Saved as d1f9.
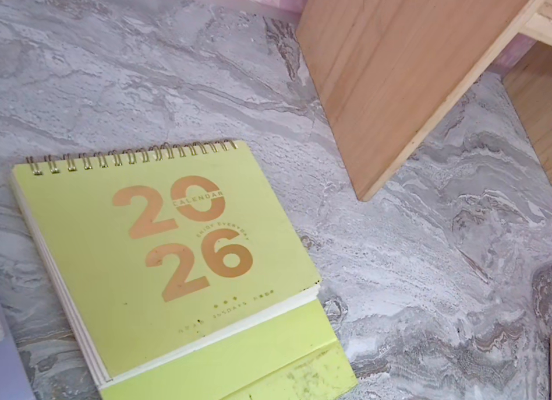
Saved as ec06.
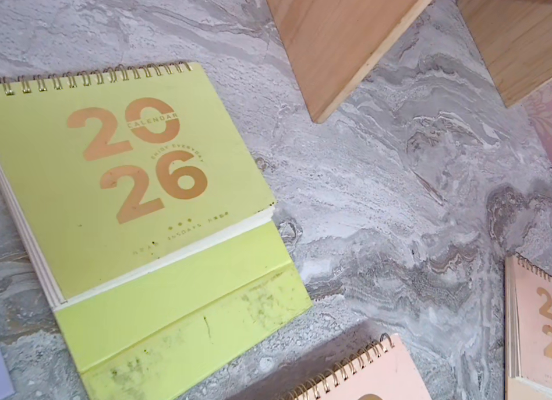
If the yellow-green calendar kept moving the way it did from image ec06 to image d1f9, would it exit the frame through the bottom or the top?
The bottom.
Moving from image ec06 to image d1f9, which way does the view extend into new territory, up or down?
Up.
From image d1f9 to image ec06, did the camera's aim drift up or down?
Down.
